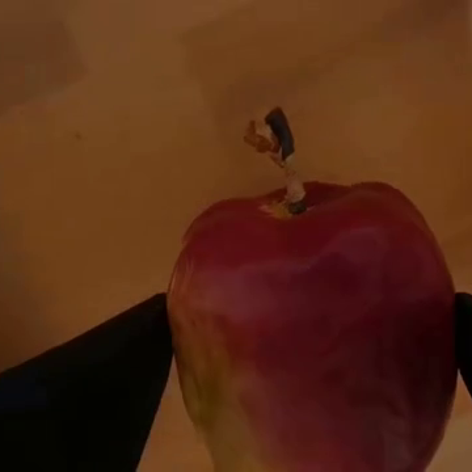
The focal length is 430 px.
camera view, up or down, to get the fingers pointed at the red apple at pixel [312, 293]
Up in the wrist-cam view.
Sideways adjustment for the red apple at pixel [312, 293], in centimeters?
0.4 cm left, approximately.
